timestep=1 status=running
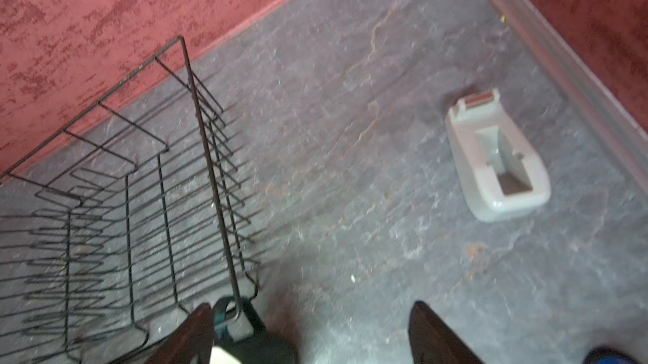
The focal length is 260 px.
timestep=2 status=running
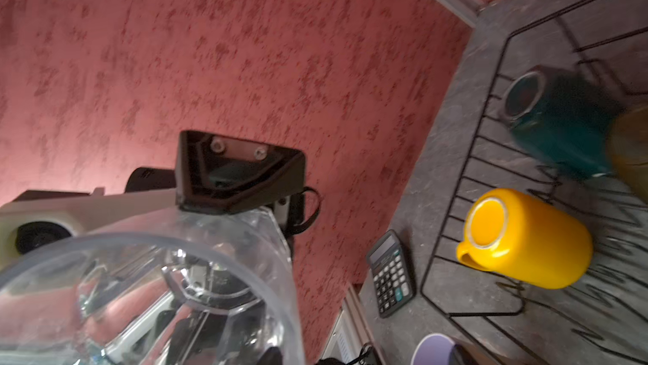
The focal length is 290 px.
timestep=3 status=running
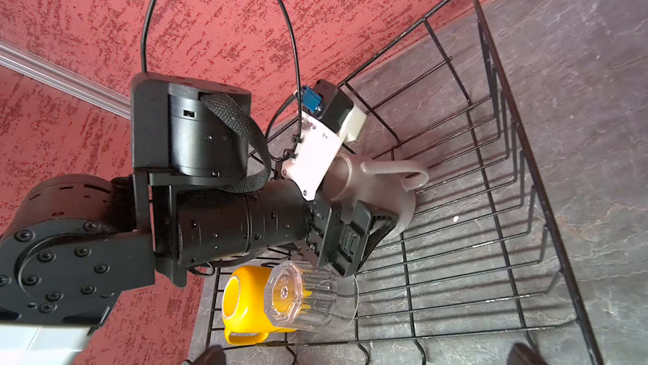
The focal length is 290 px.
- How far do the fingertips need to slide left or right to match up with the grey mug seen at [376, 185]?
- Right 1.2 cm.
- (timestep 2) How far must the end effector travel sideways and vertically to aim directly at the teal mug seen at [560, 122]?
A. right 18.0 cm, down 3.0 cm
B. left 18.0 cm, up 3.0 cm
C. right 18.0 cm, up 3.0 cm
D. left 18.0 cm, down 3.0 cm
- C
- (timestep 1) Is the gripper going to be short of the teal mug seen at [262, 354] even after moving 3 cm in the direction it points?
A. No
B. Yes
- B
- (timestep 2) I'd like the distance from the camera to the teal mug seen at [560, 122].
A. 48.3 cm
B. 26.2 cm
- B
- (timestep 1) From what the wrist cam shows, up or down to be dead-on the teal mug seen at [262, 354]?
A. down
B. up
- A
